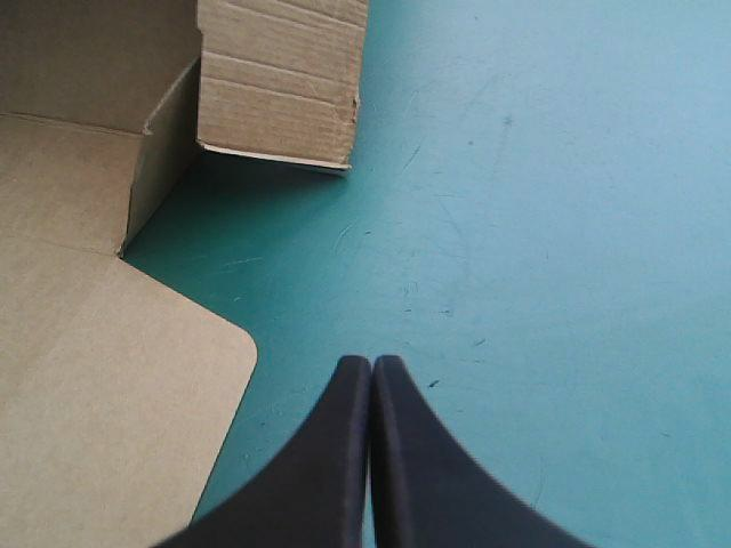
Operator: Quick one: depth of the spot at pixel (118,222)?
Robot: I'd say 33.1 cm.
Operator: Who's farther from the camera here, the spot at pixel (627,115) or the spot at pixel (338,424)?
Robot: The spot at pixel (627,115) is deeper.
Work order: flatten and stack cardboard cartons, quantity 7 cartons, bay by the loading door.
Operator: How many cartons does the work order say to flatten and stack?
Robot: 7 cartons
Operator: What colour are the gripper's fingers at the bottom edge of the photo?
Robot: Dark grey or black
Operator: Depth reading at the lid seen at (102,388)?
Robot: The camera is 26.2 cm from the lid seen at (102,388).
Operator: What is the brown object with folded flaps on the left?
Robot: It is an open cardboard box.
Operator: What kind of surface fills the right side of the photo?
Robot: A flat, scuffed surface
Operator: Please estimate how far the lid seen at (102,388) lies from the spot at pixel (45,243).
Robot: It's about 10.5 cm.
